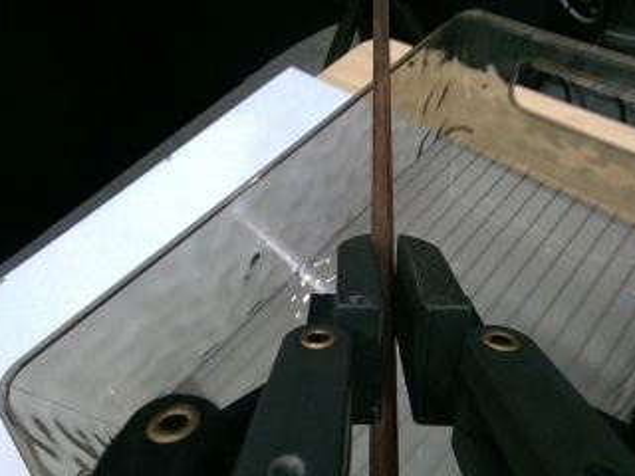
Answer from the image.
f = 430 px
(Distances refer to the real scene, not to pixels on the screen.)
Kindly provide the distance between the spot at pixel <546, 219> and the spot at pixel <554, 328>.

roughly 0.06 metres

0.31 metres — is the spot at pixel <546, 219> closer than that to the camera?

yes

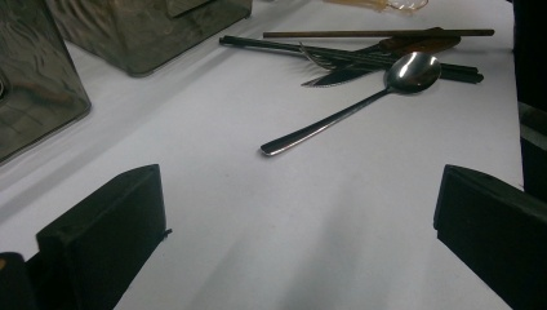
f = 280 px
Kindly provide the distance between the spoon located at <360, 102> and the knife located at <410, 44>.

roughly 0.11 metres

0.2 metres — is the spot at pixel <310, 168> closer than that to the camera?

yes

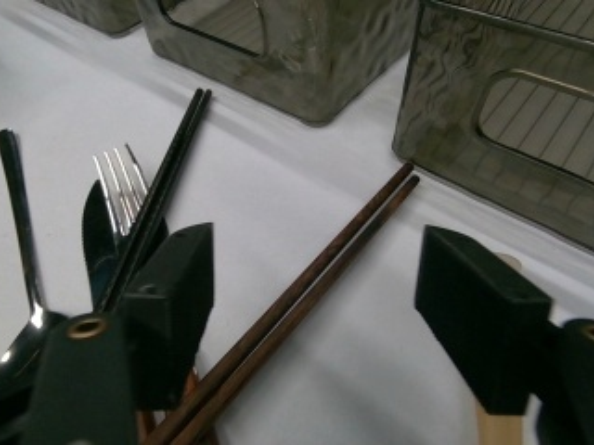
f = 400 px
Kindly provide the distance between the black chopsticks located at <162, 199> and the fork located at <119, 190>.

roughly 0.03 metres

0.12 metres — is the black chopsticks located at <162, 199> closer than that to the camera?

no

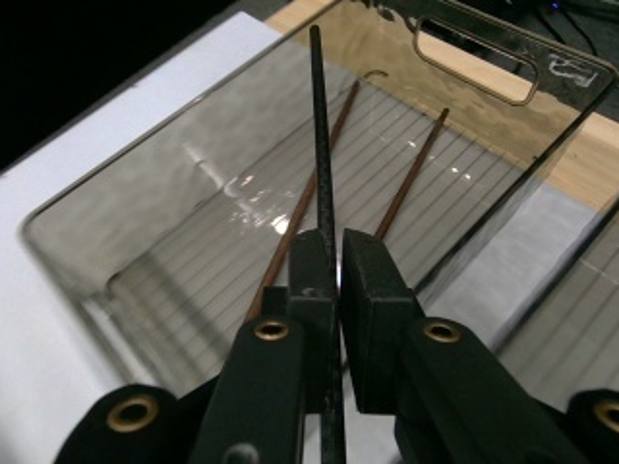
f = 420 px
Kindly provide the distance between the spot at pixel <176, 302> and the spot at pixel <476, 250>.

roughly 0.17 metres

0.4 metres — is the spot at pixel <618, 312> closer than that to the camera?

yes

